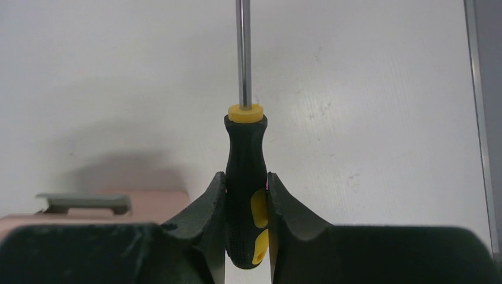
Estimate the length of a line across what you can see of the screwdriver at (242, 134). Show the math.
True span ≈ 1.8 cm
Edges: (228, 134), (263, 134)
Span in pixels = 263 − 228 = 35 px
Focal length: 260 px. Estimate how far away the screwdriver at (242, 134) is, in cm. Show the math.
Distance = focal length × true span / span in pixels = 260 × 1.8 / 35 = 13.4 cm
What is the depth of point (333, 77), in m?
0.355
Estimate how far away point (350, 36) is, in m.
0.343
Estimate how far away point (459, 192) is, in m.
0.376
